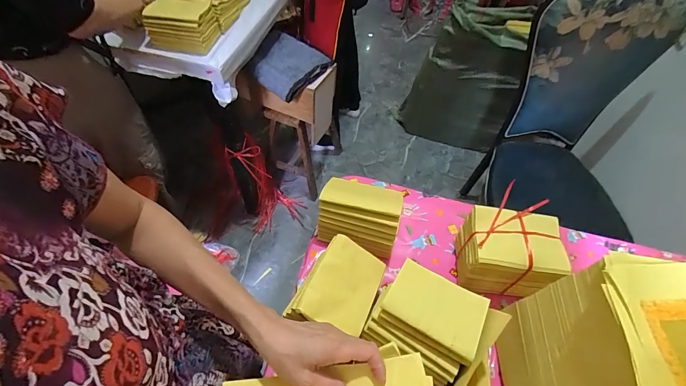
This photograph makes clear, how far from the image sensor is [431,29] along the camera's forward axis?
2395 millimetres

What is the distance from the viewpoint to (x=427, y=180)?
1.82 metres

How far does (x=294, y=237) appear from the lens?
155.5 cm

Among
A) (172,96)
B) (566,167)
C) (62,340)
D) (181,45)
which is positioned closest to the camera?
(62,340)

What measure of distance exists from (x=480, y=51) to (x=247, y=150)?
41.07 inches

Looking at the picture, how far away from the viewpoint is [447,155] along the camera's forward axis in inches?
72.34

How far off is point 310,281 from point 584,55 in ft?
3.66

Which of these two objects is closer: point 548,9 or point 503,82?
point 548,9

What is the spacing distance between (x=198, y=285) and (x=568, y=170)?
1.36 meters

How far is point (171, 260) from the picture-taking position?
38.3 centimetres

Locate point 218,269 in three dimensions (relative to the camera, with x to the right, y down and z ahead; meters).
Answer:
(-0.145, 0.089, 0.394)

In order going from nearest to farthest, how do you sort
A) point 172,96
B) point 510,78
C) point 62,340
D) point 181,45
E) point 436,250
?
point 62,340
point 436,250
point 181,45
point 510,78
point 172,96

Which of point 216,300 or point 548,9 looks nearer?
point 216,300

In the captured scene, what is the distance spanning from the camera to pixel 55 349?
19.2cm

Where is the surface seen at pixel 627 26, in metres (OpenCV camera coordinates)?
(0.827, -0.485, 0.984)

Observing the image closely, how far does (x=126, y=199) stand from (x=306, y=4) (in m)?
1.50

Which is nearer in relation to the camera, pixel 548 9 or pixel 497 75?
pixel 548 9

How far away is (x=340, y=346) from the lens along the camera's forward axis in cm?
36.0

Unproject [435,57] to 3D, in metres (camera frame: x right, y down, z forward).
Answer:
(0.437, -0.644, 1.606)

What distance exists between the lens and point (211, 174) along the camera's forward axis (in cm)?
174.7

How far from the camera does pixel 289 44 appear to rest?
132.3 cm

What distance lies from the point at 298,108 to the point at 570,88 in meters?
0.97

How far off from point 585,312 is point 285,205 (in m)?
1.37
